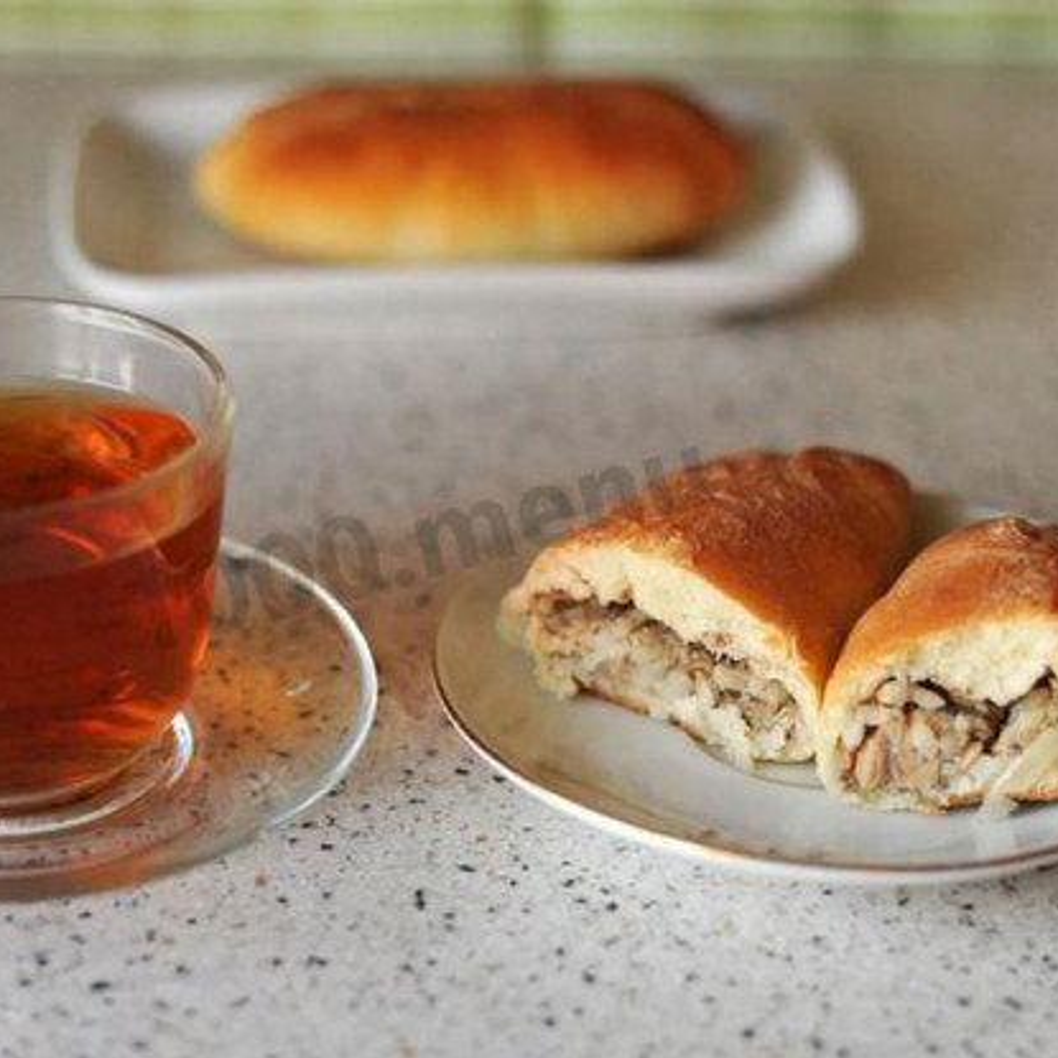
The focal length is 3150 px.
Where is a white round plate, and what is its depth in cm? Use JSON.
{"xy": [732, 801], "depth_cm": 59.5}
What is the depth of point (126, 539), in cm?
57.0
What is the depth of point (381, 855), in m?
0.599
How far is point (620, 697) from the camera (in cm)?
62.6
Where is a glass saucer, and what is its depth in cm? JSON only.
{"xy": [207, 806], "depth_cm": 59.2}
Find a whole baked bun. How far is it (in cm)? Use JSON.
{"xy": [472, 172], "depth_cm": 84.6}
